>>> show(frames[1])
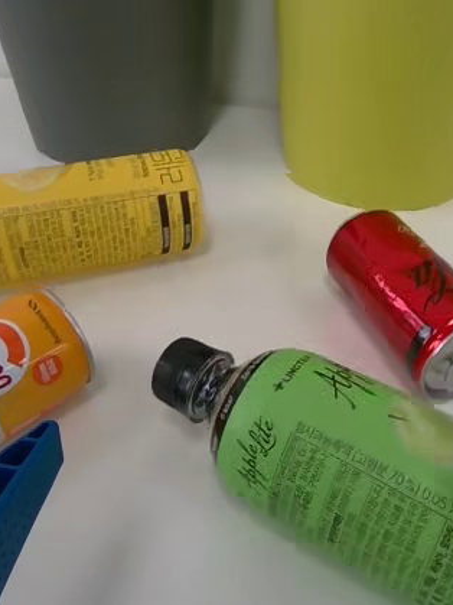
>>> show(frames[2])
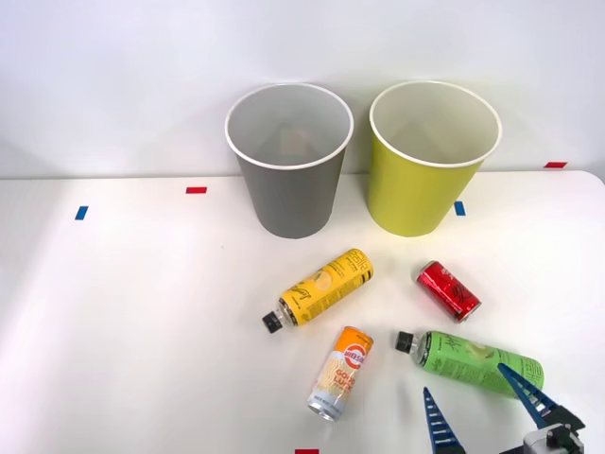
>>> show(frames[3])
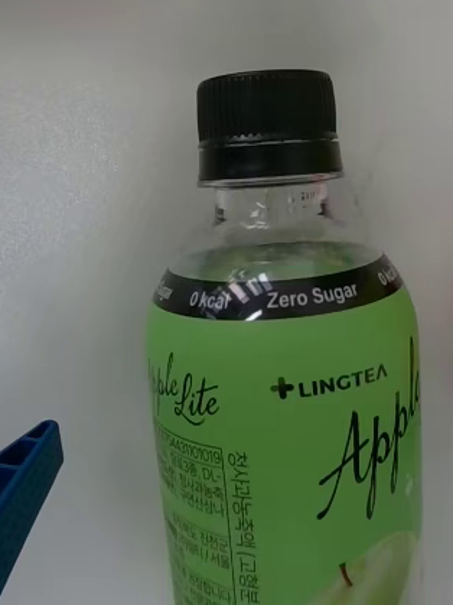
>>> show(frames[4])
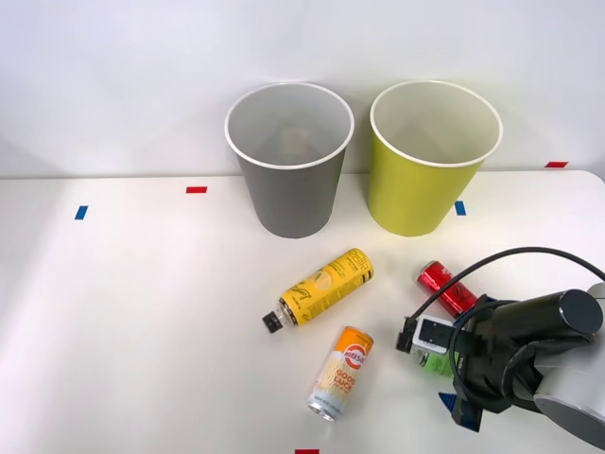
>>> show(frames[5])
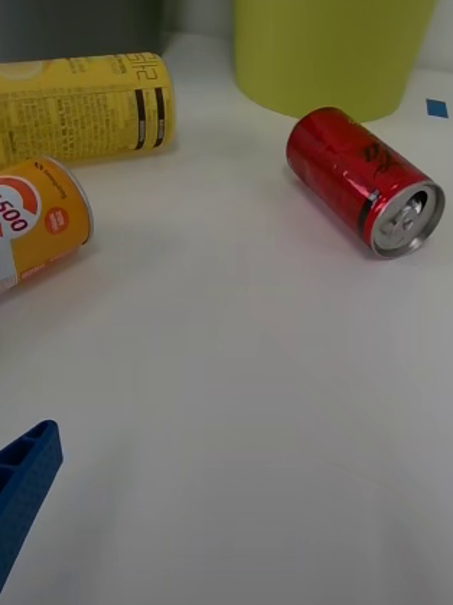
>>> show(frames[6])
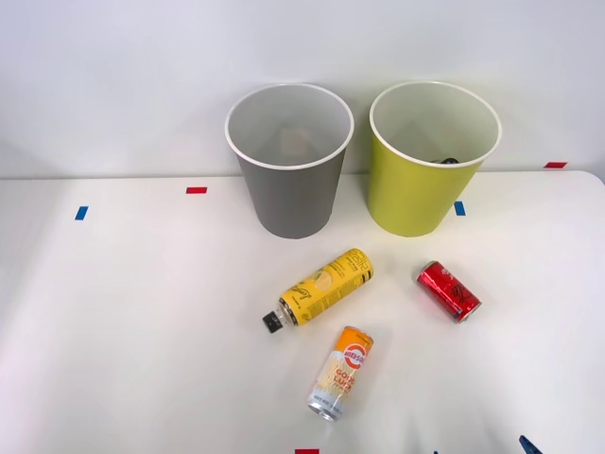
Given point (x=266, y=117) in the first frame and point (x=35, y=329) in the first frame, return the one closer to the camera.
Of point (x=266, y=117) in the first frame and point (x=35, y=329) in the first frame, nearest the camera position is point (x=35, y=329) in the first frame.

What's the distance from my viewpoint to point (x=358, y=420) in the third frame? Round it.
The estimated depth of point (x=358, y=420) in the third frame from the camera is 11 centimetres.

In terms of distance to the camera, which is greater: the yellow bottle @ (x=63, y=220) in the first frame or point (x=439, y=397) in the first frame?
Looking at the yellow bottle @ (x=63, y=220) in the first frame and point (x=439, y=397) in the first frame, the one further back is the yellow bottle @ (x=63, y=220) in the first frame.

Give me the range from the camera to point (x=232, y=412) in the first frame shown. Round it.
Looking through the camera, point (x=232, y=412) in the first frame shown is about 21 centimetres away.

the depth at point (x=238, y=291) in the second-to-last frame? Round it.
Measured from the camera, point (x=238, y=291) in the second-to-last frame is 31 centimetres away.

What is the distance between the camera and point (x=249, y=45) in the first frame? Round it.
From the lens, point (x=249, y=45) in the first frame is about 52 centimetres away.

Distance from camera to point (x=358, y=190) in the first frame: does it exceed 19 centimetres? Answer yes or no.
Yes

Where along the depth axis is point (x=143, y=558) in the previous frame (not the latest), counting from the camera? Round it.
The distance between the lens and point (x=143, y=558) in the previous frame (not the latest) is 21 centimetres.

